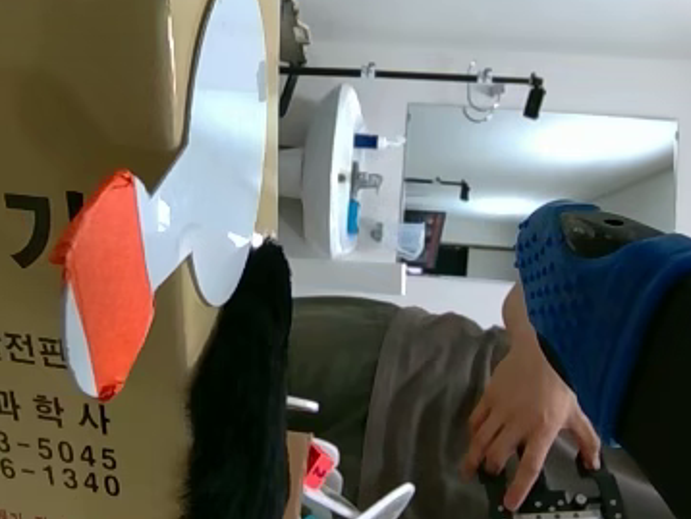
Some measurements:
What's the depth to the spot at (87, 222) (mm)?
Approximately 92 mm.
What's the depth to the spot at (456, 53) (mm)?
Approximately 2560 mm.
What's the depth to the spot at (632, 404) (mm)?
Approximately 97 mm.
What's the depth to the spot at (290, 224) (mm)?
Approximately 2381 mm.
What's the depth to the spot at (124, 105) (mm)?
Approximately 120 mm.
